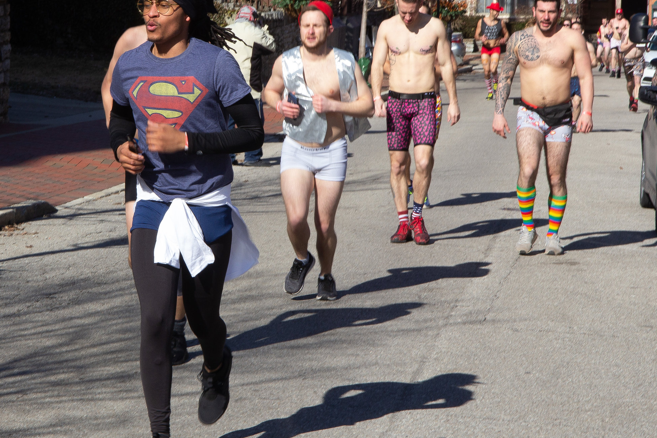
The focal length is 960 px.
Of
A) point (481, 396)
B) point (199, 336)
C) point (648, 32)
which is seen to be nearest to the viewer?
point (199, 336)

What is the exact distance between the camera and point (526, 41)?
7.65 m

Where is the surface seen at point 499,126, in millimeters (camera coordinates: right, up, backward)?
(1344, 729, -7590)

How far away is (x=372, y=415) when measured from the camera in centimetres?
445

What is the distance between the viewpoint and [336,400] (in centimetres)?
464

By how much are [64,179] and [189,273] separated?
756 cm

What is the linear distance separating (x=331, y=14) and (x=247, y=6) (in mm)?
5707

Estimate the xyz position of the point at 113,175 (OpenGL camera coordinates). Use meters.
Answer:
(-2.52, 0.51, -11.27)

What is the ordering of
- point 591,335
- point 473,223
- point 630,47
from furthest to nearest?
point 630,47 > point 473,223 > point 591,335

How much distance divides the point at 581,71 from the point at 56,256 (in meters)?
4.33

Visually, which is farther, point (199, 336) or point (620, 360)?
point (620, 360)

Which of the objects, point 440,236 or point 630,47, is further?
point 630,47

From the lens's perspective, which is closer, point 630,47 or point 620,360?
point 620,360

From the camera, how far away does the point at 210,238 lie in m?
3.81

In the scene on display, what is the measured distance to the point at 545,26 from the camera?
24.5 feet

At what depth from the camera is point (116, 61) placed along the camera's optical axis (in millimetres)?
4556

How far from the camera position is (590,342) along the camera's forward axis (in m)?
5.55

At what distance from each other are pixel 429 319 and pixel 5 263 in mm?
3428

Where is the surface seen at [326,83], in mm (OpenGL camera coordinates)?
(-11, 862, -6119)

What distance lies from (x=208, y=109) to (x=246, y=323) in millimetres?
2381

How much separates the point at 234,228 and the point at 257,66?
7.20m

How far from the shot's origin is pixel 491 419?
4.40 meters

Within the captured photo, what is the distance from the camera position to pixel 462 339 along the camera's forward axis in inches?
220
